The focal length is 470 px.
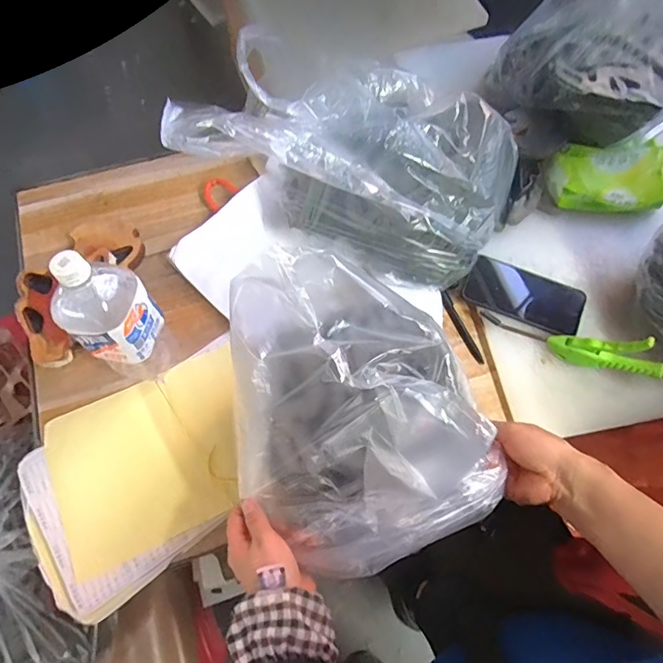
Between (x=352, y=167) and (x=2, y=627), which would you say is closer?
(x=352, y=167)

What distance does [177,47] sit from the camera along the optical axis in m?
1.671

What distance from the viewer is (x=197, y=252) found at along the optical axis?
65.9cm

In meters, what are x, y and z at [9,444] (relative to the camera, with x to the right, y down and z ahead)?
(-0.616, 0.216, 0.895)

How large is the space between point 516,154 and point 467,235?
0.466 feet

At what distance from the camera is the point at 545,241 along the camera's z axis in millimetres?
672

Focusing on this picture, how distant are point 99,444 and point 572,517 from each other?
0.536 metres

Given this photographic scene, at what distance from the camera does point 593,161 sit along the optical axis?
2.181 ft

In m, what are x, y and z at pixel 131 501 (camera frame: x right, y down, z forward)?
(-0.243, 0.207, 0.568)

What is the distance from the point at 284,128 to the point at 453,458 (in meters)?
0.391

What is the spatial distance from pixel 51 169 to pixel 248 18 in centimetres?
85.6

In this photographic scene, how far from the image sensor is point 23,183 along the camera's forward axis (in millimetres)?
1570

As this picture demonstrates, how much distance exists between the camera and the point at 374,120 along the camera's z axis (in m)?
0.539

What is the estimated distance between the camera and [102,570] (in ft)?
1.752

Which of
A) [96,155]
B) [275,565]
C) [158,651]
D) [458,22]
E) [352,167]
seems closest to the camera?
[275,565]

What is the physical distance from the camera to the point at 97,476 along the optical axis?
576 mm

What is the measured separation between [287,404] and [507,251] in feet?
1.316

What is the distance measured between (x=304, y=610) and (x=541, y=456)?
0.251m

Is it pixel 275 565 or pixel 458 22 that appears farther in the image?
pixel 458 22

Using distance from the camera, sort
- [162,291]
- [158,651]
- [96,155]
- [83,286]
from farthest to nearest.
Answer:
[96,155] > [158,651] > [162,291] > [83,286]

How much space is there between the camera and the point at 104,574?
53.2 centimetres

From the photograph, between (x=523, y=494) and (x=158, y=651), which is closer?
(x=523, y=494)

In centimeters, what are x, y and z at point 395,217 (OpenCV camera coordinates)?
(7.7, -13.6, 55.8)
